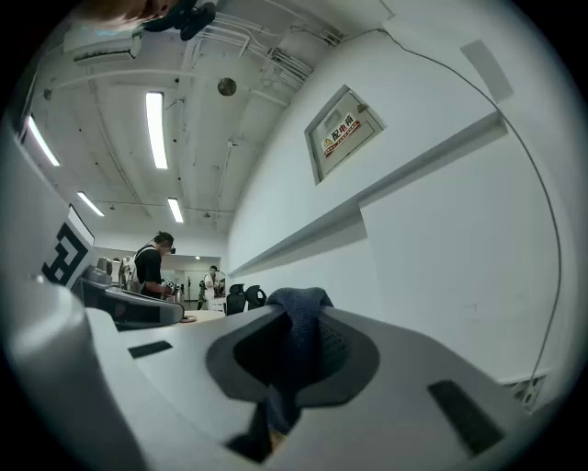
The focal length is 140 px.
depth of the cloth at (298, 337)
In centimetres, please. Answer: Around 7.5 centimetres.
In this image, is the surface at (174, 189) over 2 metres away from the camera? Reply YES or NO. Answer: YES.
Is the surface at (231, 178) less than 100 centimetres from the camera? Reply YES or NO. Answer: NO.
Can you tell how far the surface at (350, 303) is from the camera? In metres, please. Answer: Around 0.704 metres.
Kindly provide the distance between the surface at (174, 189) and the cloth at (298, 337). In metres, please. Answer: Around 4.081 metres.
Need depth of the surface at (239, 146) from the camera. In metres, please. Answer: Around 1.661 metres.
